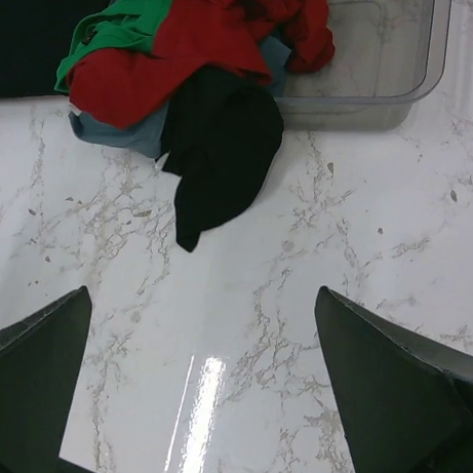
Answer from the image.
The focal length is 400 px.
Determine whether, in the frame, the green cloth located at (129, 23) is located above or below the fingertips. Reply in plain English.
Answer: In the frame, the green cloth located at (129, 23) is above the fingertips.
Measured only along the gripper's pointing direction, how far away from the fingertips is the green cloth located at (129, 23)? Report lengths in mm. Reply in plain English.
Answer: Depth-wise, along the approach, the green cloth located at (129, 23) lies in front of the fingers by 396 mm.
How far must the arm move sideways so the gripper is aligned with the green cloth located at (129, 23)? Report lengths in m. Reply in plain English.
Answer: The arm's lateral step to align the jaws with the green cloth located at (129, 23) is 0.081 m to the left.
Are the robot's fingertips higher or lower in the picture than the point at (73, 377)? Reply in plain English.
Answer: The robot's fingertips are higher in the picture.
